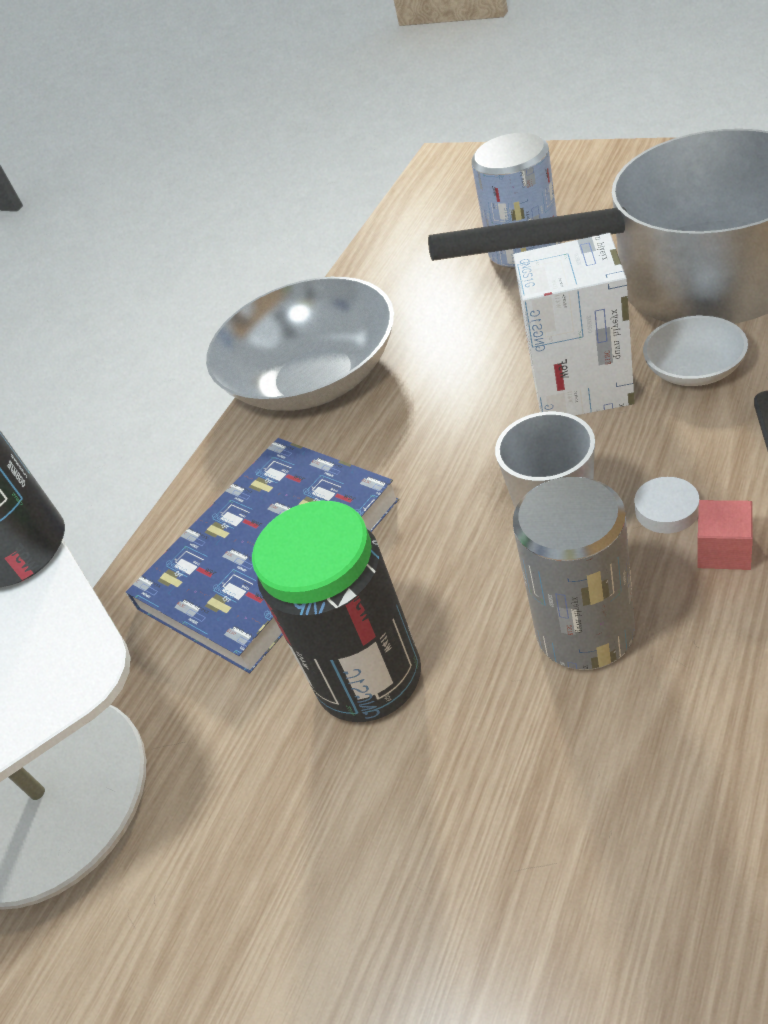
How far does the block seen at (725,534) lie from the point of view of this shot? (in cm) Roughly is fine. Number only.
63

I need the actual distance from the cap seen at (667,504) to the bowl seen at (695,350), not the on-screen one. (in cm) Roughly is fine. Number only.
19

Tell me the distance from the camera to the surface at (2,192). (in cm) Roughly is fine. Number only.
319

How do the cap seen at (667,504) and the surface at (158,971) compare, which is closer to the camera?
surface at (158,971)

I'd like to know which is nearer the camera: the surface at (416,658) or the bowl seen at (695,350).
surface at (416,658)

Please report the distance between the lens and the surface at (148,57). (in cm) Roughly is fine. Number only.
401

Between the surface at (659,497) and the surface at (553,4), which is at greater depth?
surface at (553,4)

